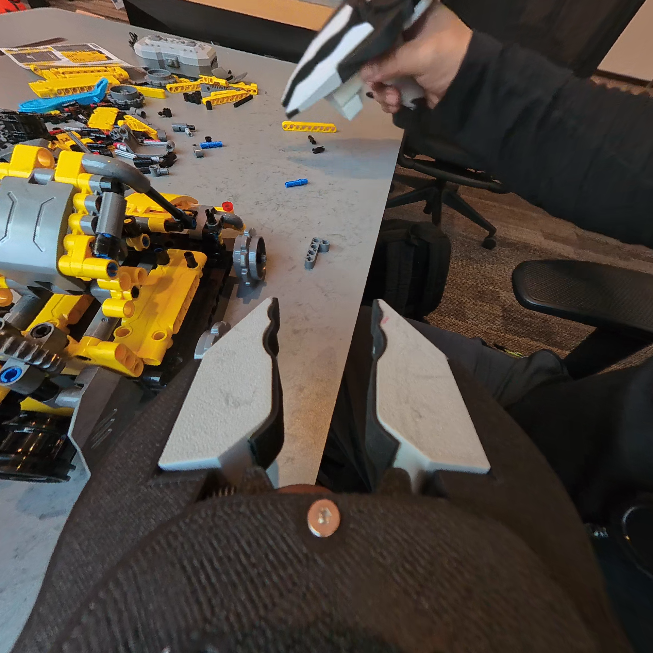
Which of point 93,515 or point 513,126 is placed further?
point 513,126

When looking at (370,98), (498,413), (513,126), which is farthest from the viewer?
(370,98)

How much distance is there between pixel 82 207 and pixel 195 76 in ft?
1.50

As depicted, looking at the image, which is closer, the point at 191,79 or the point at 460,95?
the point at 460,95

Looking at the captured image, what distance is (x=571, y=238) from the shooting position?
1523 mm

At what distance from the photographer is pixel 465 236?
1.42 meters

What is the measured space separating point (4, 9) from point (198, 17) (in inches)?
104.00

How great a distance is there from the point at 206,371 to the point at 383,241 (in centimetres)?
62.8

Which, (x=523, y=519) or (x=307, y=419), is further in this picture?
(x=307, y=419)

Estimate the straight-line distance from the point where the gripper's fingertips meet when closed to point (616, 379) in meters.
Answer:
0.23

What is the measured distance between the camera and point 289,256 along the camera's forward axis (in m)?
0.23

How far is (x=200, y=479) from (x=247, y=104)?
492 millimetres

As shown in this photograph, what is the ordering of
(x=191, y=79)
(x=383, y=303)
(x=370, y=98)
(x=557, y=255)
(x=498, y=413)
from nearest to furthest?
(x=498, y=413), (x=383, y=303), (x=191, y=79), (x=370, y=98), (x=557, y=255)

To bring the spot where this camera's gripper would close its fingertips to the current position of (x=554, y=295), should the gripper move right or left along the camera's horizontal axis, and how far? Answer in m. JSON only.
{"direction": "right", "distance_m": 0.244}

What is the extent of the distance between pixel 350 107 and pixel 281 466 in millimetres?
343

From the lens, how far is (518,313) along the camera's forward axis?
3.793 feet

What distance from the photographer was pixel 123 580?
0.140 ft

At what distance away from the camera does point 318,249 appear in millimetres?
233

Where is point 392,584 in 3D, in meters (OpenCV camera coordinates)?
(0.010, 0.040, 0.042)

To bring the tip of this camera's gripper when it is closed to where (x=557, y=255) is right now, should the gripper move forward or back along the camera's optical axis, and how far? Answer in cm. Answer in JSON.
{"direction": "forward", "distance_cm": 126.4}

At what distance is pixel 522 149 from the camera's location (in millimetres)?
280

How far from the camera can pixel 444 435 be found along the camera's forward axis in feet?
0.22

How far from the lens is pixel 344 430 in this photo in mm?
281

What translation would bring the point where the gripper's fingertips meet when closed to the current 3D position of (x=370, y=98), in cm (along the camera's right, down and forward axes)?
(7.5, -36.9, 31.0)

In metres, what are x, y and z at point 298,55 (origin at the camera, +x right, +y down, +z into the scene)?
(-0.058, -0.549, 0.556)

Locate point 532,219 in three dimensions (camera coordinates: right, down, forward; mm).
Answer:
(1199, -625, 1595)

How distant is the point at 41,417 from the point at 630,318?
18.11 inches
